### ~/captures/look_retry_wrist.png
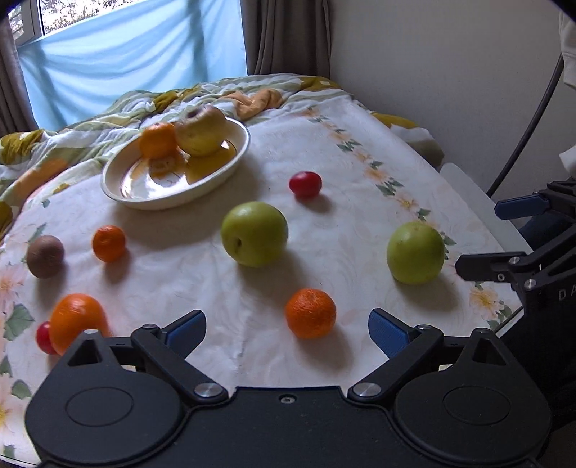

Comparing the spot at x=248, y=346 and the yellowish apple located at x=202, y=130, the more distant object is the yellowish apple located at x=202, y=130.
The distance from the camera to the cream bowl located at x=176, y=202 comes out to 10 in.
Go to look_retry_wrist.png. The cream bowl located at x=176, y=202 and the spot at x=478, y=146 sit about 32 in from each other.
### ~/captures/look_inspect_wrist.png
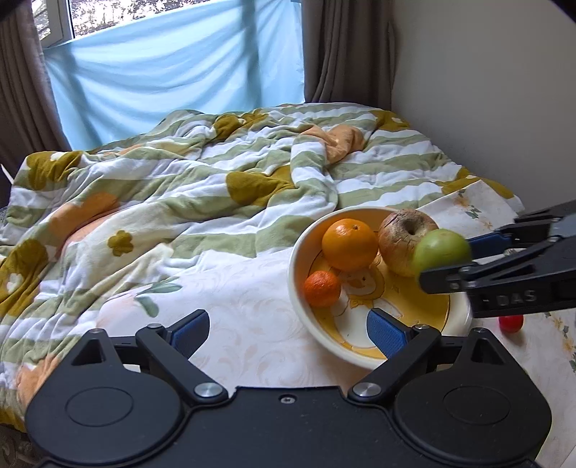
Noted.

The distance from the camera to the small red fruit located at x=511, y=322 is 9 in.
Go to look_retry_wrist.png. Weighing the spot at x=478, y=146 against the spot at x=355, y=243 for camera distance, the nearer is the spot at x=355, y=243.
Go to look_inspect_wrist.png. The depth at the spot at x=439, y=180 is 28 in.
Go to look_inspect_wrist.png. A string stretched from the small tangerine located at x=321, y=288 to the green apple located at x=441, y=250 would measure 4 in.
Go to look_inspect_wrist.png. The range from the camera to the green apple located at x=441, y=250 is 7 in.
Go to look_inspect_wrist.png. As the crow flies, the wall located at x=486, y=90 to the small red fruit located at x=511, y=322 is 35 in.
